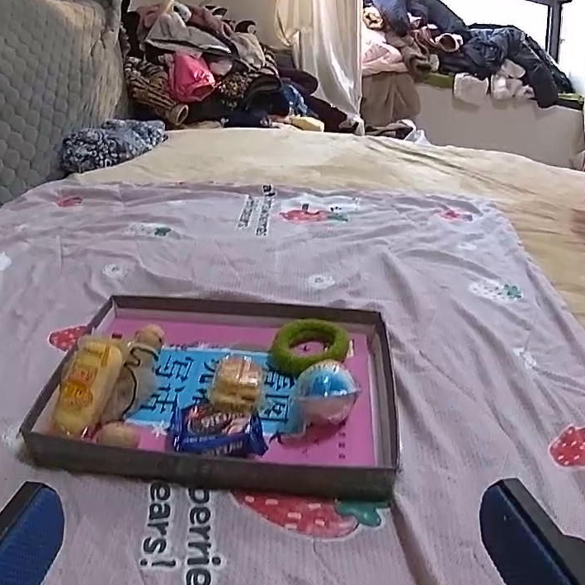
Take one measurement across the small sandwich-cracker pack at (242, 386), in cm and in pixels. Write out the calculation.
Real size ≈ 4.1 cm
Opposite edges: (213, 381), (262, 391)
Apparent size = sqrt((262 - 213)^2 + (391 - 381)^2) = 50 px
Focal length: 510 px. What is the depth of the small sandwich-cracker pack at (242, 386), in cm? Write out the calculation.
Depth = focal length * real size / apparent size = 510 * 4.1 / 50 = 41.8 cm
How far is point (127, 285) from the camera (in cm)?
62.9
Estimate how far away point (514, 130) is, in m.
2.552
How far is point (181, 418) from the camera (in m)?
0.420
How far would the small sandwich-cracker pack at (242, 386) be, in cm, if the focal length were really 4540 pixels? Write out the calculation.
Depth = focal length * real size / apparent size = 4540 * 4.1 / 50 = 372.3 cm
